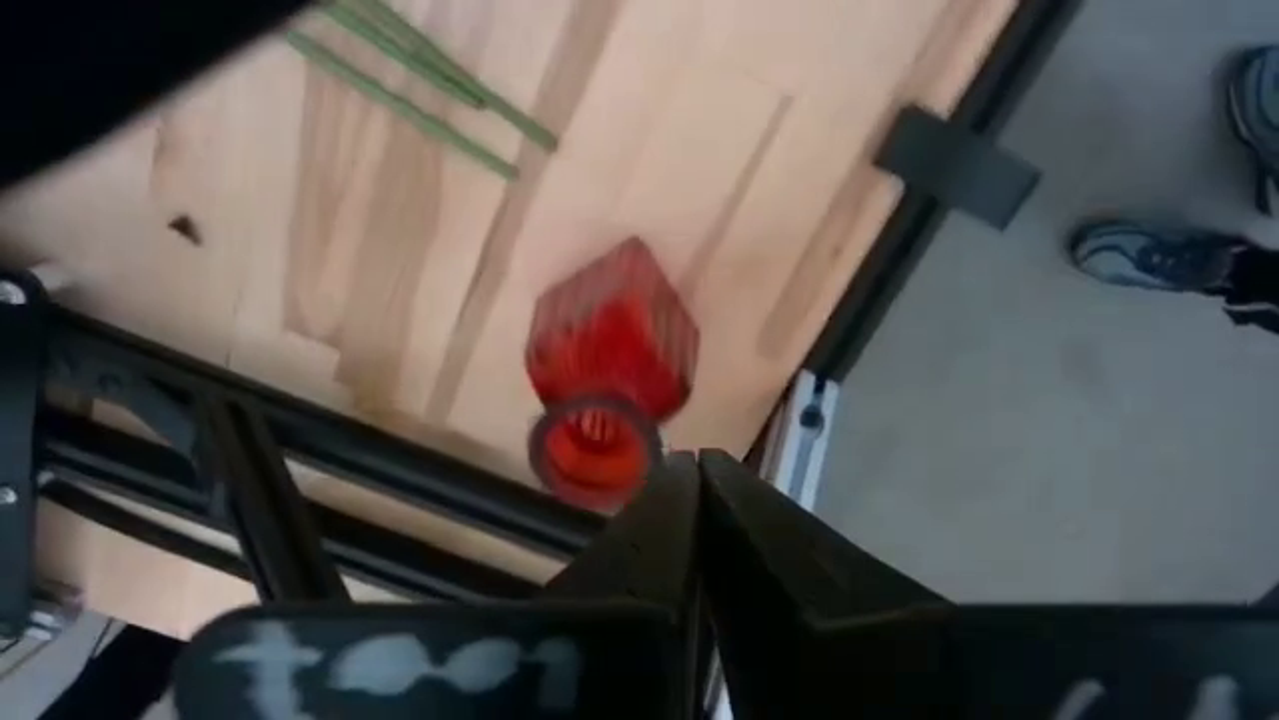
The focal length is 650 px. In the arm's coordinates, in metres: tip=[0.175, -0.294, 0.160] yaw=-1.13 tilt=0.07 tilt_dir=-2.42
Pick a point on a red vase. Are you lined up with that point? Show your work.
Red vase: at (608, 361)
Going straight down, the gripper lands at: (662, 246)
Gap right in the picture ≈ -0.019 m
Gap up in the picture ≈ -0.017 m
Picture right, in the arm's axes = (cos(yaw), sin(yaw)) = (cos(-1.13), sin(-1.13)) = (0.427, -0.904)
Picture up, in the arm's axes = (-sin(yaw), cos(yaw)) = (0.904, 0.427)
Move = gap right * picture right + gap up * picture up = -0.019 * (0.427, -0.904) + (-0.017) * (0.904, 0.427) = (-0.023, 0.010) m
New position = tip + move = (0.175, -0.294) + (-0.023, 0.010) = (0.152, -0.284) m
Distance to move = sqrt((-0.023)^2 + 0.010^2) = 0.025 m
Lined up (within 0.02 m)? 0.025 >= 0.02, so no
